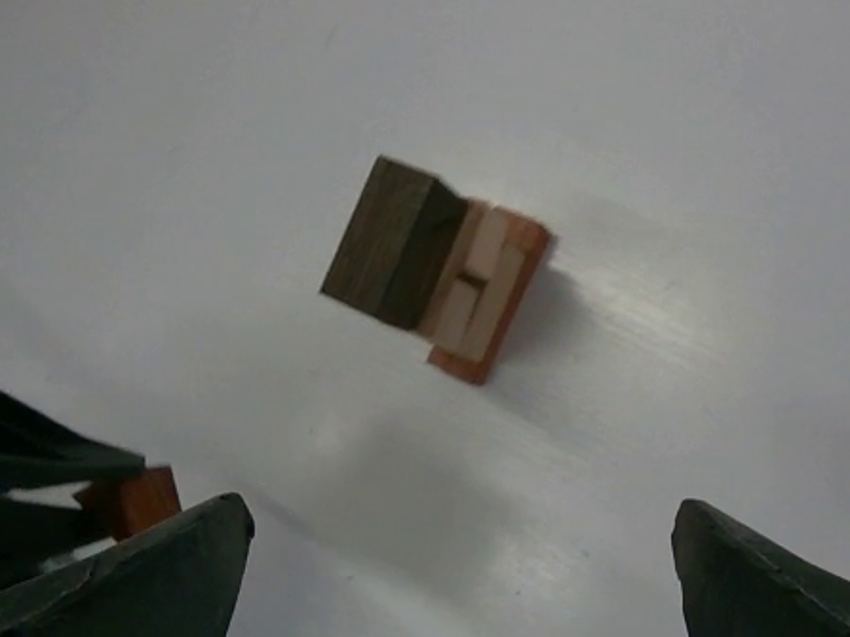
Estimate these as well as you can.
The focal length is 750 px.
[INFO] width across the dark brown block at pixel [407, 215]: 4.1 centimeters
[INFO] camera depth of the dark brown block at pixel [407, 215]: 28.5 centimeters
